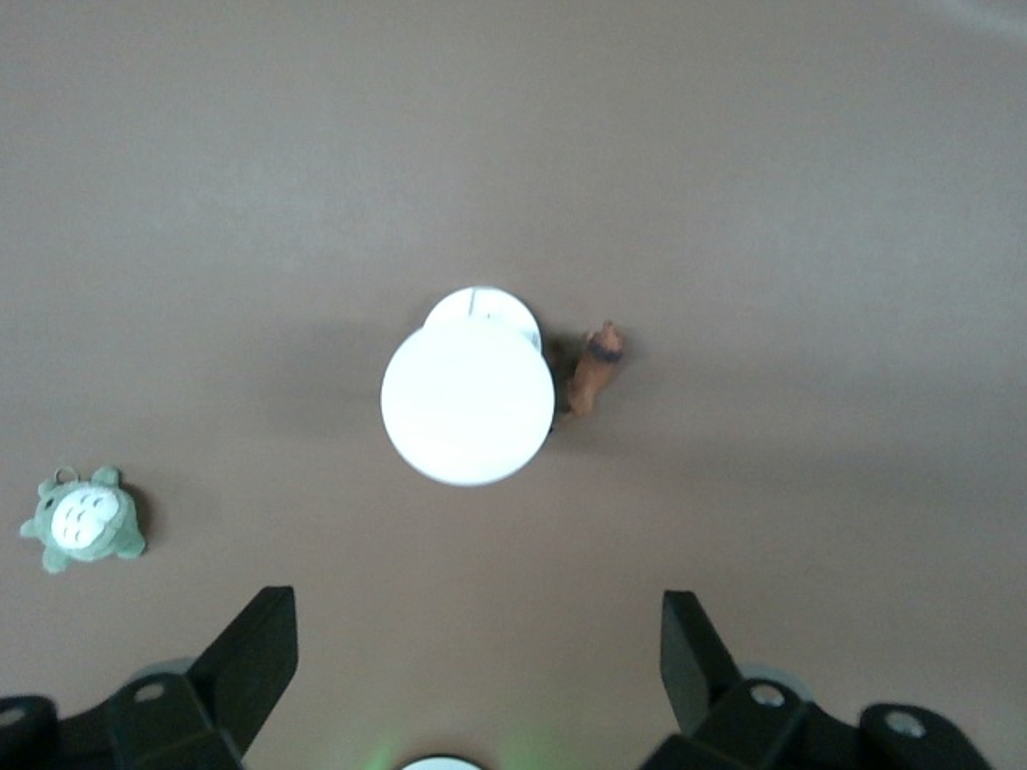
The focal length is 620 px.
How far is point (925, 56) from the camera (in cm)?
58.7
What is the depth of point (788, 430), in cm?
65.3
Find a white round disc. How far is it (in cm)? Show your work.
Position in the image: (469, 397)
Edges: (382, 401), (554, 401)
Apparent size = 554 - 382 = 172 px
Real size ≈ 11.6 cm
Distance from the camera = focal length · real size / apparent size = 620 · 11.6 / 172 = 41.8 cm
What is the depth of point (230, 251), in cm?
61.1
